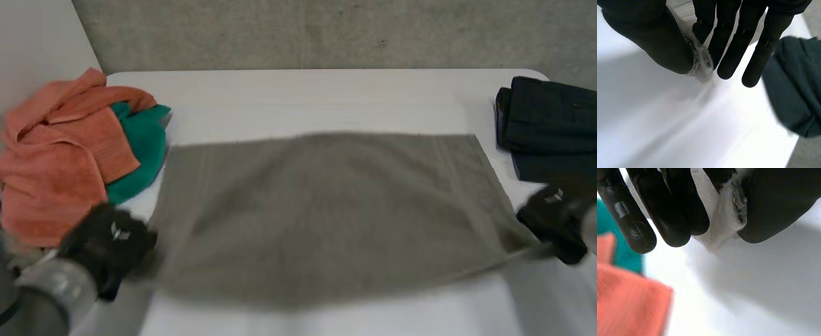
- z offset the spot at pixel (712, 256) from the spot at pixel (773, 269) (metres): 0.042
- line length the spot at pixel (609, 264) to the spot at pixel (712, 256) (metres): 0.151
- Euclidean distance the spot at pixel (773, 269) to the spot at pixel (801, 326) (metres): 0.049
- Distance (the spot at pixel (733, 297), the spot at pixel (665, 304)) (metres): 0.083
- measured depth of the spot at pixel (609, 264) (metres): 0.296
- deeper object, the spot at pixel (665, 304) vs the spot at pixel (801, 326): spot at pixel (665, 304)
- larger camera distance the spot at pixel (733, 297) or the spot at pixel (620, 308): spot at pixel (620, 308)
